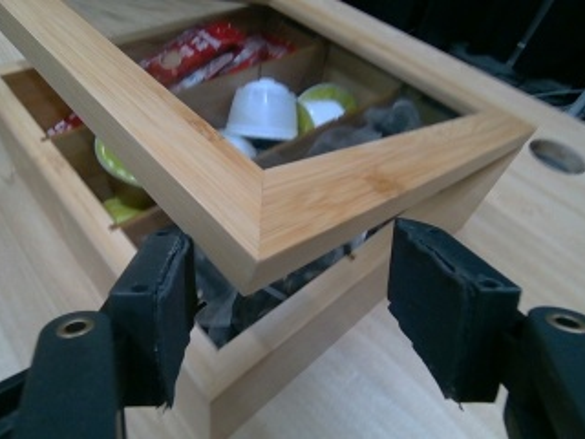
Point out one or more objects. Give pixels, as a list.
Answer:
- lid (265, 196)

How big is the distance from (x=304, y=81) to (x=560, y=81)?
2139 millimetres

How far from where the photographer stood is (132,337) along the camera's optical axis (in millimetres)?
65

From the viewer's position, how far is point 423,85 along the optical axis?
264 mm

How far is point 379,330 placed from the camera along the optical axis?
0.231 meters

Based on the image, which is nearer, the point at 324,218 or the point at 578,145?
the point at 324,218

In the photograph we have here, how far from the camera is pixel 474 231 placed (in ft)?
0.978

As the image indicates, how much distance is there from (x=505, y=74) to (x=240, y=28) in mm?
2041

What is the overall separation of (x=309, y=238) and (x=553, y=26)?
7.244 ft

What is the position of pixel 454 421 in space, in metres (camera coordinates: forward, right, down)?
(0.205, 0.080, 0.101)

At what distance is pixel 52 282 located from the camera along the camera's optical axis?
212mm

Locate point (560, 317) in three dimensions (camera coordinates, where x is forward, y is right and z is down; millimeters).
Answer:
(67, 43, 16)

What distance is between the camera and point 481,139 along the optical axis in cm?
20.2

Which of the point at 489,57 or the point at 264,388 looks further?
the point at 489,57

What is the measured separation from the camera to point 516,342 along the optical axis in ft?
0.225

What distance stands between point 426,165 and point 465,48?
228.4cm

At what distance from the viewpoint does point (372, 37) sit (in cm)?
29.4

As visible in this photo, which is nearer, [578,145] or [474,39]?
[578,145]
